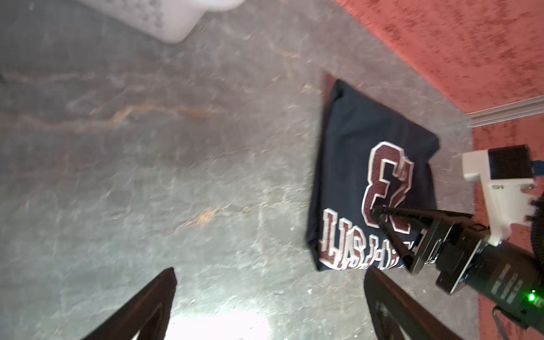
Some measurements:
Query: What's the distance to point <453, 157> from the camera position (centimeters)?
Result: Around 49.0 cm.
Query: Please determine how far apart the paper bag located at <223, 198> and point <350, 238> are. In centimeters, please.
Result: Not found.
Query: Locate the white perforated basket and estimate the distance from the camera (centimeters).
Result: <176, 20>, 15.2 cm
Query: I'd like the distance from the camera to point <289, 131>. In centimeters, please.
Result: Around 25.3 cm.
